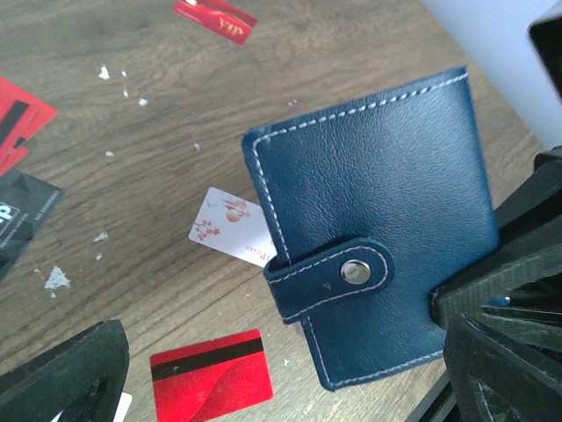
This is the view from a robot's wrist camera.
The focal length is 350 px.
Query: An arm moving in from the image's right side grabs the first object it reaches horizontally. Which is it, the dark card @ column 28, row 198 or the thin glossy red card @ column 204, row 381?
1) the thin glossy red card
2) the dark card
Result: 1) the thin glossy red card
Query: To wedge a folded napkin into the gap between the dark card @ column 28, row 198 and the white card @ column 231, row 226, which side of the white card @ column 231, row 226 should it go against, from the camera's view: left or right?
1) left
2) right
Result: 1) left
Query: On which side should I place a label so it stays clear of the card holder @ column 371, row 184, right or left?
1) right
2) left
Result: 2) left
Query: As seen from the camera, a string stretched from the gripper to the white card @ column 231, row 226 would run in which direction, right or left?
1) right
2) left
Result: 2) left
